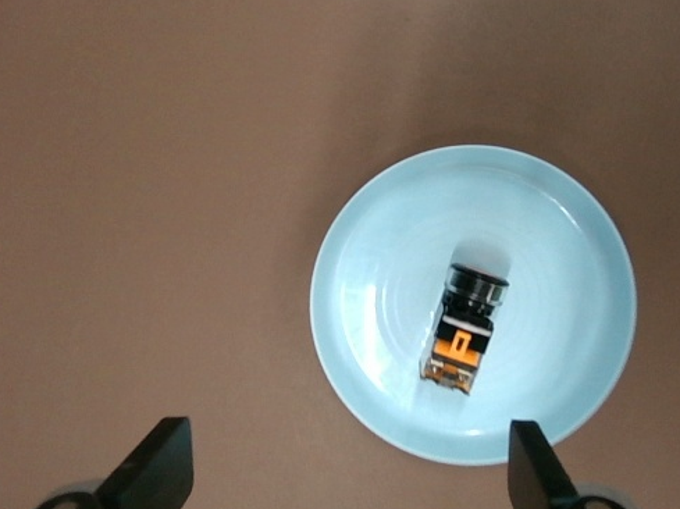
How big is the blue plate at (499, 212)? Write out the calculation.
Real span: about 18.6 cm
Edge pixels: (310, 305), (634, 305)
Apparent span = 634 - 310 = 324 px
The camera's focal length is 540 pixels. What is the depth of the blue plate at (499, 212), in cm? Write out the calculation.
Depth = focal length * real span / apparent span = 540 * 18.6 / 324 = 31.0 cm
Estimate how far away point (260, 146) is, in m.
0.327
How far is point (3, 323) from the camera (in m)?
0.347
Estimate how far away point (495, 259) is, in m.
0.315
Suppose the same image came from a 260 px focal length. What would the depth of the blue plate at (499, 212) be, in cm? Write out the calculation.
Depth = focal length * real span / apparent span = 260 * 18.6 / 324 = 14.9 cm
